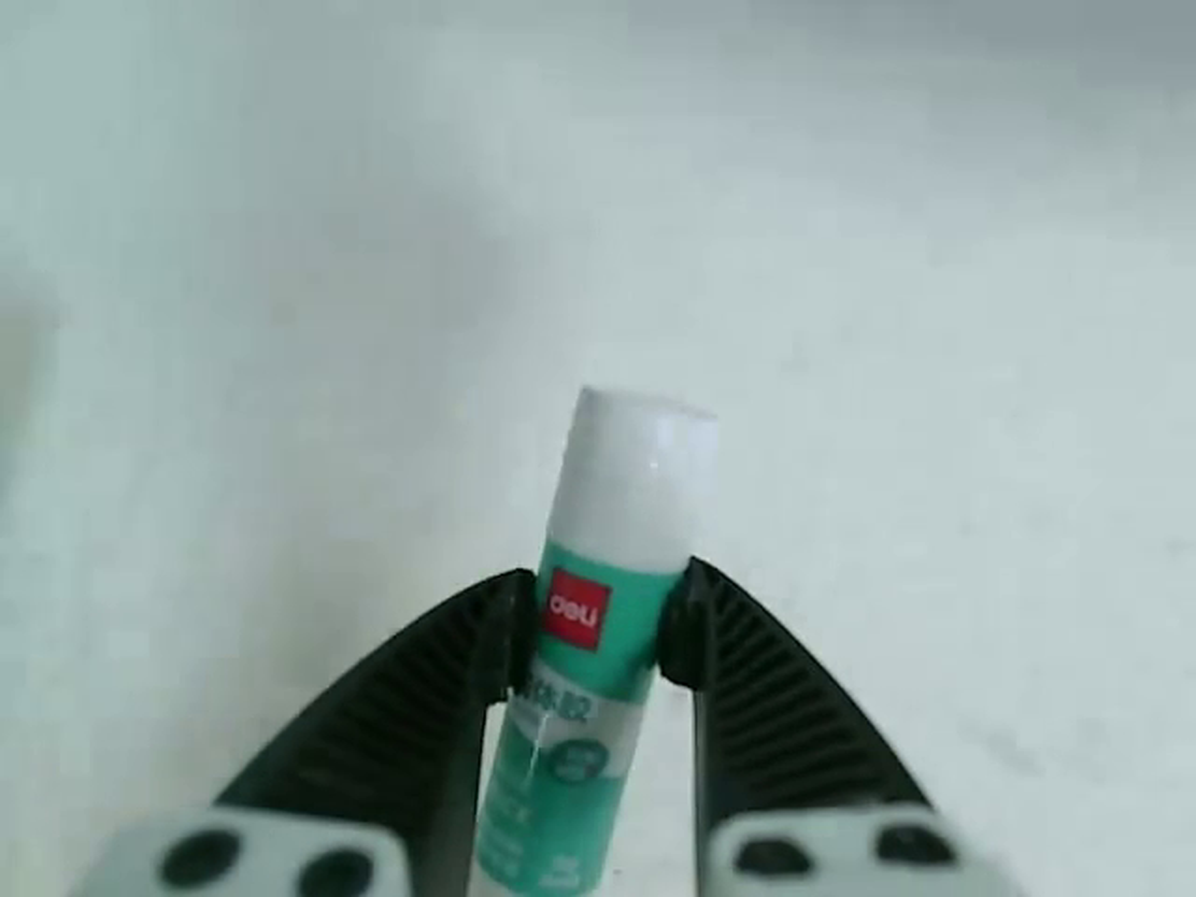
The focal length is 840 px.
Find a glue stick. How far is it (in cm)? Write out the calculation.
Location: (608, 561)
Edge pixels: (537, 639), (655, 667)
Size in pixels = √((655 − 537)² + (667 − 639)²) = 121 px
True size ≈ 2.0 cm
Depth = focal length × true size ÷ size in pixels = 840 × 2.0 ÷ 121 = 13.9 cm
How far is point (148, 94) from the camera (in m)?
0.219
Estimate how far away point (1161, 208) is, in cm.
21.0
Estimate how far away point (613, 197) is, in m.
0.216
